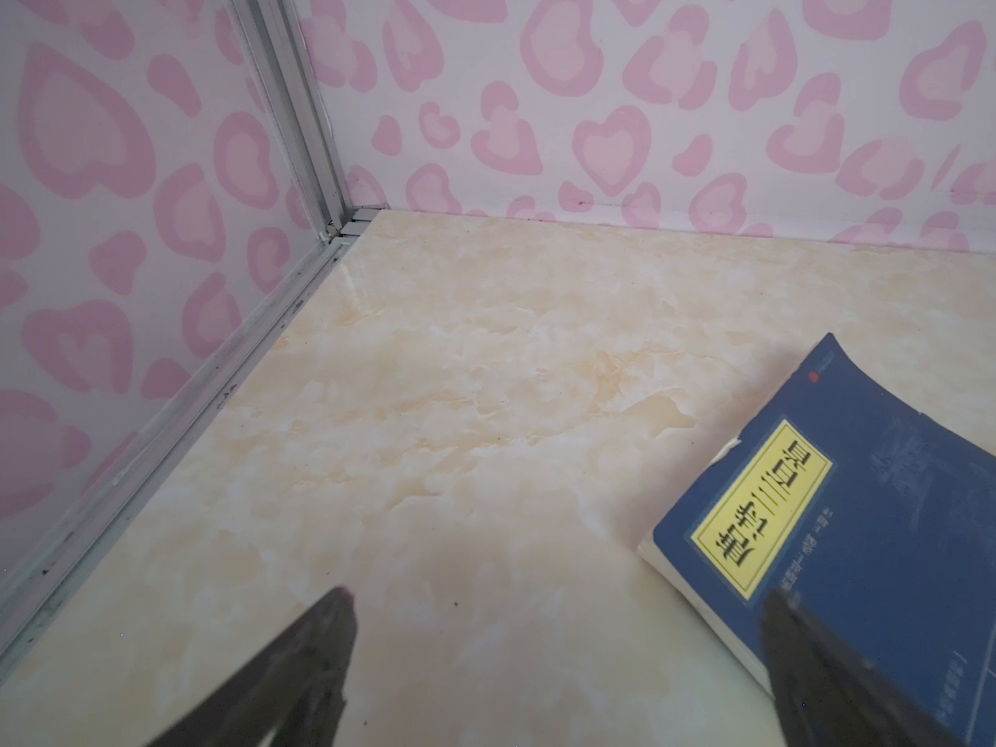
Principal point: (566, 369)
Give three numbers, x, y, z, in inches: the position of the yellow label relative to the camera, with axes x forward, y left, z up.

(7.2, -3.2, -2.6)

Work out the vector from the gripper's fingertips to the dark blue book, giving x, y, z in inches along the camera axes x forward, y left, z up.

(4.2, -5.6, -0.4)

